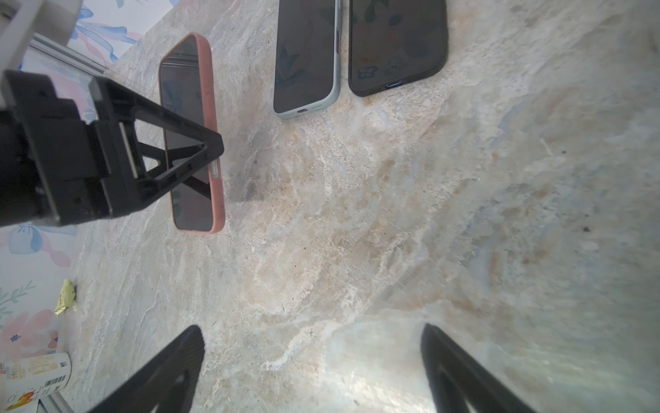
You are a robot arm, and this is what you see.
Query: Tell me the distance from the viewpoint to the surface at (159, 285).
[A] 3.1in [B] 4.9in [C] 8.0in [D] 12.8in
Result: D
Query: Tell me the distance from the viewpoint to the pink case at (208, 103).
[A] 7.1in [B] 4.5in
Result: A
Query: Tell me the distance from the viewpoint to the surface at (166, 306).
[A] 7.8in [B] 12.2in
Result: B
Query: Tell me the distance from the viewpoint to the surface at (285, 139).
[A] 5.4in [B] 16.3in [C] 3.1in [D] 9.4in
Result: D
